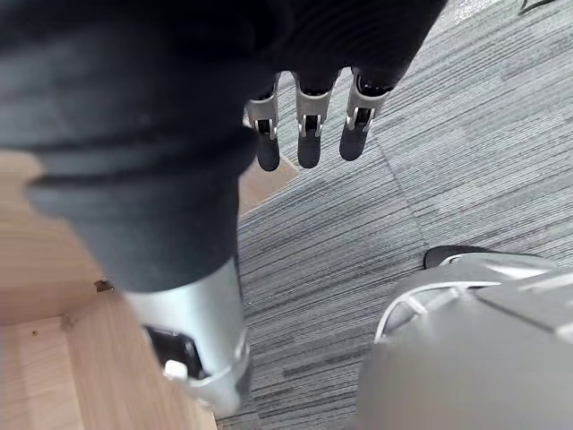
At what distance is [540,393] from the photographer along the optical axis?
8.6cm

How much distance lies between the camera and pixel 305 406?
1.897 feet

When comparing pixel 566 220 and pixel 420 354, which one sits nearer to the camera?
pixel 420 354

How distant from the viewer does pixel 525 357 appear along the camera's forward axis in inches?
4.03

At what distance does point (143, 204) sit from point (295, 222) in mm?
580

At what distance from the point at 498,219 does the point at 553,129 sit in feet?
0.59

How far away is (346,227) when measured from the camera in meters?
0.58

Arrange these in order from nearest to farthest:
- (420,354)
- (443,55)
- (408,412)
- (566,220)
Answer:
1. (408,412)
2. (420,354)
3. (566,220)
4. (443,55)

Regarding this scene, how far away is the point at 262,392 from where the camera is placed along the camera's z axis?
615 millimetres

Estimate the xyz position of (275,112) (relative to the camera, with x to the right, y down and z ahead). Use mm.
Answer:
(-2, -52, 124)

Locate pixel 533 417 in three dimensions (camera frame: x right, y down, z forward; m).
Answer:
(0.077, 0.059, 0.080)

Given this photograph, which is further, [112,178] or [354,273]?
[354,273]

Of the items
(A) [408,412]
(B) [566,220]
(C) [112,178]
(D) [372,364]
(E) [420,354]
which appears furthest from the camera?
(B) [566,220]

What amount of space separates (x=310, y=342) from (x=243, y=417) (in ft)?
0.82

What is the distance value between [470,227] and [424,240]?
0.08 metres

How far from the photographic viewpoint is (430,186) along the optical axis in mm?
526

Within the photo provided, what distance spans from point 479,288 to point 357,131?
141mm

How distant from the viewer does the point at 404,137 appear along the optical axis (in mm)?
548

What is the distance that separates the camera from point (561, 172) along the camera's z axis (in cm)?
45.6

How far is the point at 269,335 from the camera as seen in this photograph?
62.0 centimetres

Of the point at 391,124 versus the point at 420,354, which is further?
the point at 391,124

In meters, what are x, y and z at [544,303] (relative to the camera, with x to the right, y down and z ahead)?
(0.134, 0.040, 0.135)

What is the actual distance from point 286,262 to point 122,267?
0.57 metres
